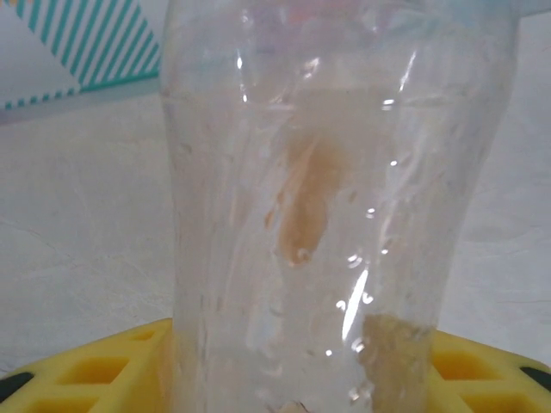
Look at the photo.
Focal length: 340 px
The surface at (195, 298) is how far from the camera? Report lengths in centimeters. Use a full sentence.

In this image, the depth of the surface at (195, 298) is roughly 24.3 centimeters.

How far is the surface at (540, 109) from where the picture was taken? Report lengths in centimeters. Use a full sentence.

Relative to the camera, the surface at (540, 109) sits at a depth of 27.5 centimeters.

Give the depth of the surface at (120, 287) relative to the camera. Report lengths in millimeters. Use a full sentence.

In this image, the depth of the surface at (120, 287) is roughly 255 millimeters.

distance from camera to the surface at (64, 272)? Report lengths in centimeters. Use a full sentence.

Looking through the camera, the surface at (64, 272) is about 26.1 centimeters away.

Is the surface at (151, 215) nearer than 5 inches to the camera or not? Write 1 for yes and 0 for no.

0

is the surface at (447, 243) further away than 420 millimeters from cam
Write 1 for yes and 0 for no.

0

